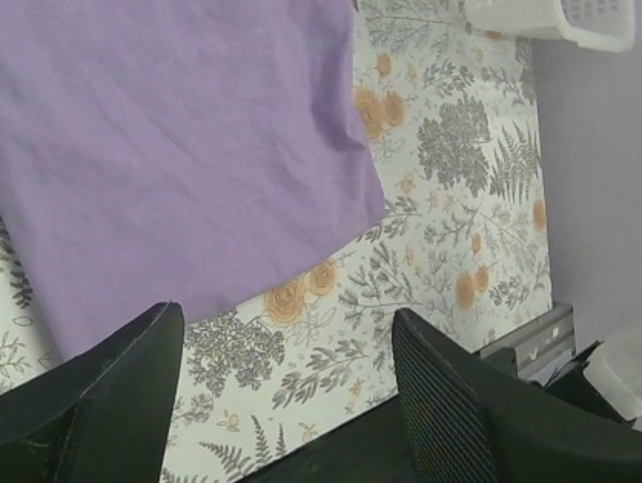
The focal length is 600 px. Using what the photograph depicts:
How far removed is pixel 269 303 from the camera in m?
0.41

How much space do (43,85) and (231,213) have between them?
0.14m

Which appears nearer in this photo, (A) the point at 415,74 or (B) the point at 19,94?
(B) the point at 19,94

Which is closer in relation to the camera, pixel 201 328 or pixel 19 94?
pixel 19 94

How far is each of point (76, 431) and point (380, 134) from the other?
456 millimetres

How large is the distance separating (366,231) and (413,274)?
7.9cm

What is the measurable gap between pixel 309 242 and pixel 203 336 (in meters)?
0.11

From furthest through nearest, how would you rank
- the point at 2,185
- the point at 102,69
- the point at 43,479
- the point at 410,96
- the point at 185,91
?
the point at 410,96
the point at 185,91
the point at 102,69
the point at 2,185
the point at 43,479

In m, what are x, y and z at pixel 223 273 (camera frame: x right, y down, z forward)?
(-0.061, 0.020, 0.374)

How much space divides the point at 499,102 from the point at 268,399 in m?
0.46

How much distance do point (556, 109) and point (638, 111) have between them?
9.6 cm

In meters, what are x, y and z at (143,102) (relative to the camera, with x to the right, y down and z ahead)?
(-0.099, -0.078, 0.332)

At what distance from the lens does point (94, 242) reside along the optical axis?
308mm

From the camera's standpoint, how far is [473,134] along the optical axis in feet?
2.10

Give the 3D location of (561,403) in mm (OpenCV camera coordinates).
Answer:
(35, 23, 88)

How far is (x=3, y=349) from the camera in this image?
272 mm

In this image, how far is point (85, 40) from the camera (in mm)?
306

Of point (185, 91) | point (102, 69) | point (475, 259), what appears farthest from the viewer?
point (475, 259)

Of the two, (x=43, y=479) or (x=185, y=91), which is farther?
(x=185, y=91)

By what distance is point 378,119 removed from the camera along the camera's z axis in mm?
511

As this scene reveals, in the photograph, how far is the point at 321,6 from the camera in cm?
43.5

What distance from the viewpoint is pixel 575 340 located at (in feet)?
2.77

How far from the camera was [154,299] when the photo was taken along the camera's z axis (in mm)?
329
